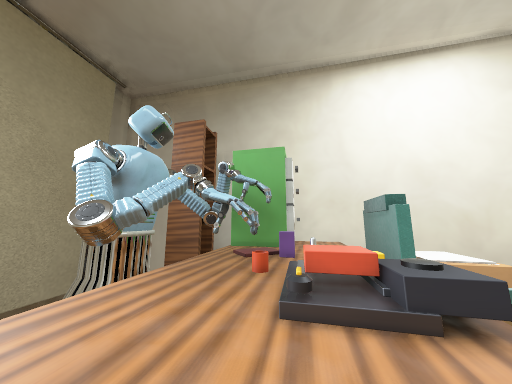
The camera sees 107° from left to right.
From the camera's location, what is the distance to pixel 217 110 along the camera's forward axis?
7.696ft

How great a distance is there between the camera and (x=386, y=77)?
1953 millimetres

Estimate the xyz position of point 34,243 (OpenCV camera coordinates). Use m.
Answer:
(-1.805, 0.420, 1.548)

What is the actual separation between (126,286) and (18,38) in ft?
7.846

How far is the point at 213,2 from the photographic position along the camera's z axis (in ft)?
4.947

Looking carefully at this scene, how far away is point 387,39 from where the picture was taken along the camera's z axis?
1812 mm

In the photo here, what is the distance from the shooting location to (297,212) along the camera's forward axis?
194.4 centimetres

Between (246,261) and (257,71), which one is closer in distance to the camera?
(246,261)

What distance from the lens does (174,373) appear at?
0.575ft

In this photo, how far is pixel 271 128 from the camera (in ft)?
7.052

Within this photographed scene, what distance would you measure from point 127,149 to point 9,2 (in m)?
2.103

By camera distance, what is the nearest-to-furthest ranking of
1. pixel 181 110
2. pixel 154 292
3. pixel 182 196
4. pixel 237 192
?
pixel 154 292
pixel 182 196
pixel 237 192
pixel 181 110

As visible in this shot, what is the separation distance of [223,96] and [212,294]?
244.5 centimetres

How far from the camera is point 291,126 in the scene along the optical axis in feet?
6.890

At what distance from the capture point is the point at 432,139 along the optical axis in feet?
5.816

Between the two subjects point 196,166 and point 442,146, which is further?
point 442,146

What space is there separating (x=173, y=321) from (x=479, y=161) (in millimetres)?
2542

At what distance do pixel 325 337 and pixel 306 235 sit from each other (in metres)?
1.731

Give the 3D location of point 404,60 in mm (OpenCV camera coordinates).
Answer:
(1516, -1342, 1939)

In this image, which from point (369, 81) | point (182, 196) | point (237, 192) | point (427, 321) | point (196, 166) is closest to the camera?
point (427, 321)

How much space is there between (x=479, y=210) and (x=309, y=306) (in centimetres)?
226.4

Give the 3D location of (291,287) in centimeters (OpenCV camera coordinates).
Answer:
(5.4, 14.5, 28.8)

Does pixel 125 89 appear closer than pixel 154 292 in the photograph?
No
